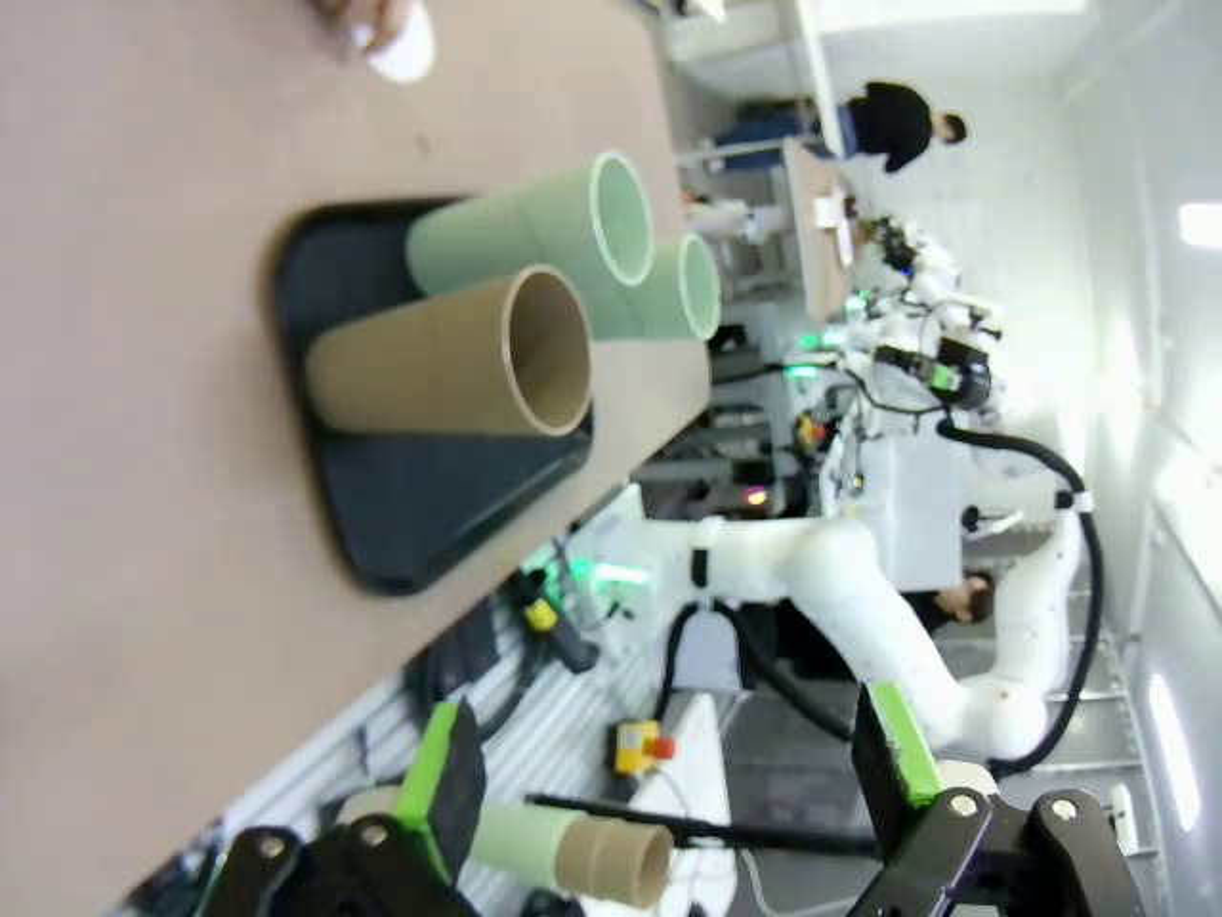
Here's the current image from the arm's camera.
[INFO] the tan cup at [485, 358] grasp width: 0.07 metres
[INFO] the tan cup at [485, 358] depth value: 0.31 metres
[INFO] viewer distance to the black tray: 0.47 metres
